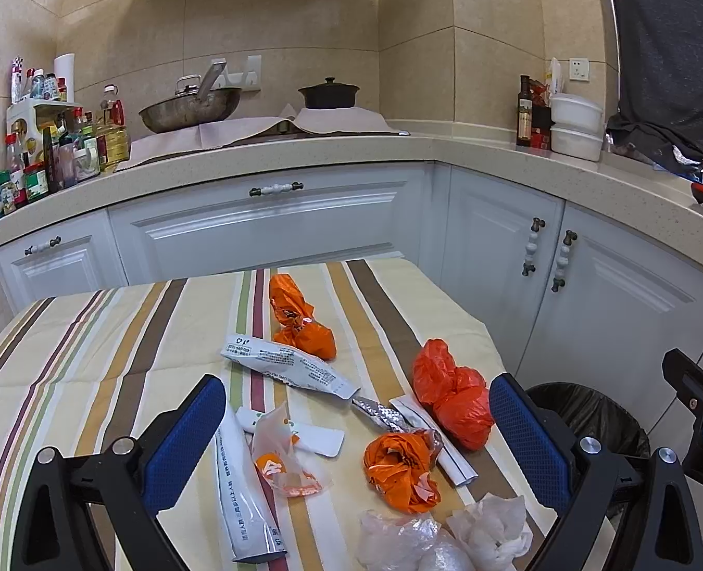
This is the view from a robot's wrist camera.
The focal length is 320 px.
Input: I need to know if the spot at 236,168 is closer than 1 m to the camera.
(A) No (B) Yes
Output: B
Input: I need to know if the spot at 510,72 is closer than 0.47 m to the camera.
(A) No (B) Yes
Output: A
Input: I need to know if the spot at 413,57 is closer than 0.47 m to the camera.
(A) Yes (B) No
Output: B
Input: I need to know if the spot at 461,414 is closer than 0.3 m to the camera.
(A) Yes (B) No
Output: A
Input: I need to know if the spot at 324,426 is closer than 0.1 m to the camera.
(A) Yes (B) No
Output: B
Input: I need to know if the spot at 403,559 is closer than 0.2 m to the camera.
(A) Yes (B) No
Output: A
